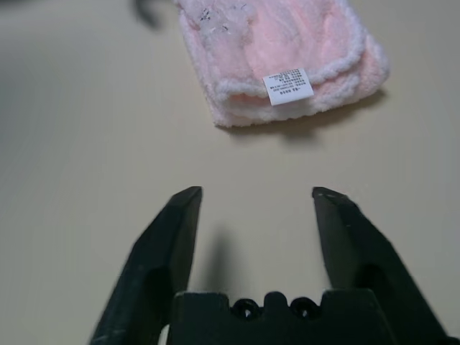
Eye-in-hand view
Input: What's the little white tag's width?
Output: 2.7 cm
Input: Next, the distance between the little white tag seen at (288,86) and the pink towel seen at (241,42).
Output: 5.2 cm
